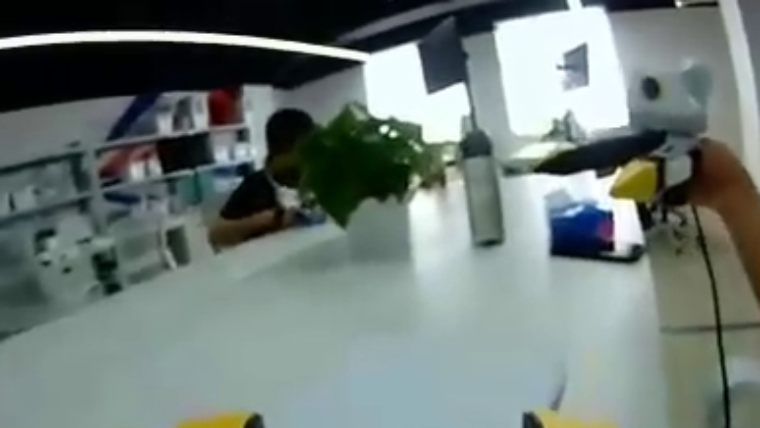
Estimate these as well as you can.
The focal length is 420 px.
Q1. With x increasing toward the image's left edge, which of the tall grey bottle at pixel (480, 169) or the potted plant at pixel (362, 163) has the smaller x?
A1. the tall grey bottle

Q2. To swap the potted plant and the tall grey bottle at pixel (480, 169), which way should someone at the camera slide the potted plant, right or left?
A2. right

